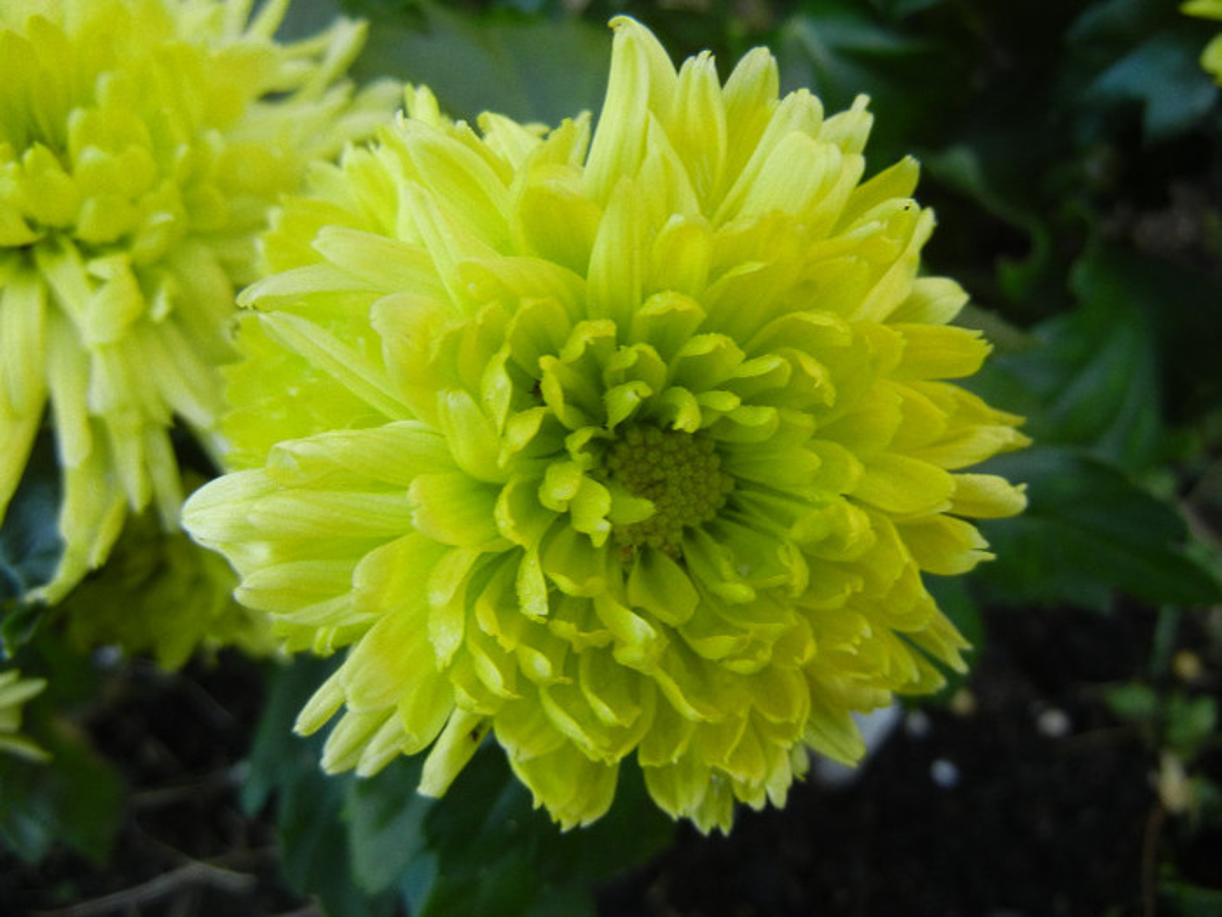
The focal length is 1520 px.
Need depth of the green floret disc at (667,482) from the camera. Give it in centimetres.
Around 14 centimetres

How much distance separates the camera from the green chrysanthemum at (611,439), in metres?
Around 0.14 metres

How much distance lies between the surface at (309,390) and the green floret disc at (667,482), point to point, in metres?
Around 0.03 metres

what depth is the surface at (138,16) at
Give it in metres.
Around 0.15 metres

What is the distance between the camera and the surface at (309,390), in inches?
Around 5 inches

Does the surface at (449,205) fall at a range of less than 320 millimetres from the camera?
Yes

